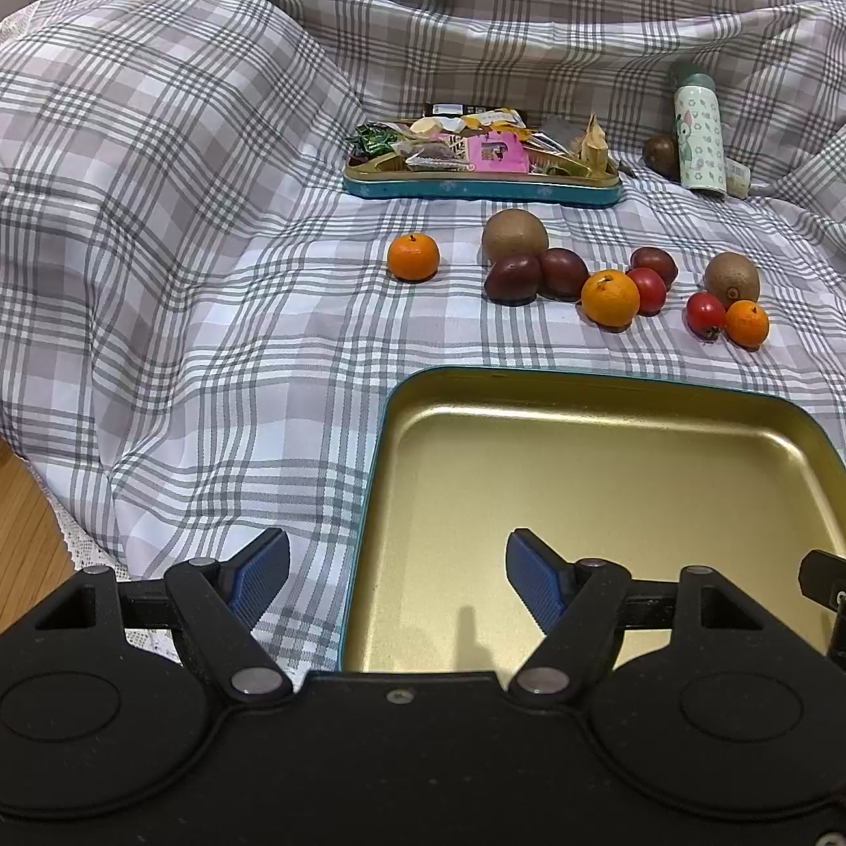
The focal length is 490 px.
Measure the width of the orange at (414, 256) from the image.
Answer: Around 4.1 centimeters.
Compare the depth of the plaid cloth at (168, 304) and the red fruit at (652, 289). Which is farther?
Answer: The plaid cloth.
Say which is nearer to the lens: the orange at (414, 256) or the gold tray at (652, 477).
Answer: The gold tray.
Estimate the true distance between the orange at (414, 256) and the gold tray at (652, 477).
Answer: Around 23.3 centimeters.
